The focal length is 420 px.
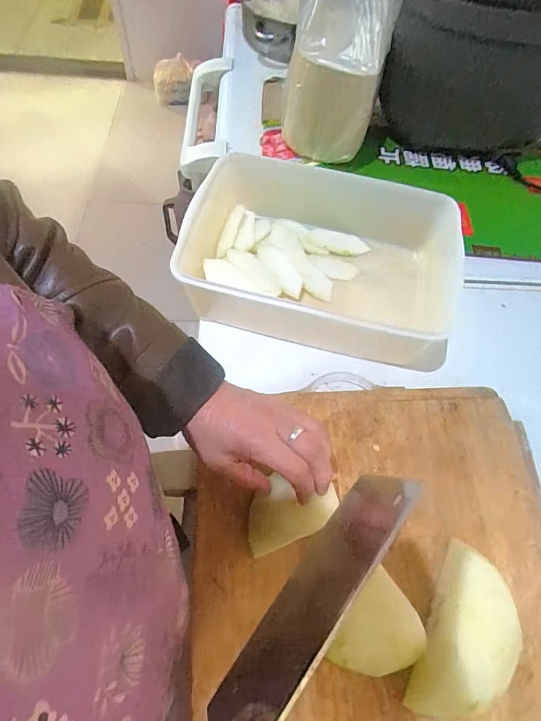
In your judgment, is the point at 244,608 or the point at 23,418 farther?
the point at 244,608

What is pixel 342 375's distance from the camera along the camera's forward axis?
47.9 cm

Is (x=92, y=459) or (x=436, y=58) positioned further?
(x=436, y=58)

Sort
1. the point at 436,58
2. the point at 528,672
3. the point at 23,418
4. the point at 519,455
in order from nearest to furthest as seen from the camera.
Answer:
1. the point at 23,418
2. the point at 528,672
3. the point at 519,455
4. the point at 436,58

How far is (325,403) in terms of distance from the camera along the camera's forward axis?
443 mm

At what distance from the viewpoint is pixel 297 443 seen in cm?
32.1

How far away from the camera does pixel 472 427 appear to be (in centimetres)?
44.2

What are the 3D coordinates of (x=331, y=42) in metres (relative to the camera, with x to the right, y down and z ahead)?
(0.081, -0.422, 0.553)

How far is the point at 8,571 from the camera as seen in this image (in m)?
0.133

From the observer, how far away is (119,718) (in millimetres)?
156

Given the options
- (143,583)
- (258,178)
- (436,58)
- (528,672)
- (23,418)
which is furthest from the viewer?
(436,58)

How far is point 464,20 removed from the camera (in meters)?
0.593

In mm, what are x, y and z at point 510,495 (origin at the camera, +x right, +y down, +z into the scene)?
(236, 132, 410)

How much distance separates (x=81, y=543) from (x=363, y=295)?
0.476 m

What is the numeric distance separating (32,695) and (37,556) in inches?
1.56

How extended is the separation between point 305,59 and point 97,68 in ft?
6.733

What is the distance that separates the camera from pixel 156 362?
0.333 metres

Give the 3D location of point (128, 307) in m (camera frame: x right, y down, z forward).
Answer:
(-0.117, -0.043, 0.342)

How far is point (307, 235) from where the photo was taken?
22.23 inches

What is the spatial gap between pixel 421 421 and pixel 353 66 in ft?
1.560

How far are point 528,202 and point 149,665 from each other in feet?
2.699

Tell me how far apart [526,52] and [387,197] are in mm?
373
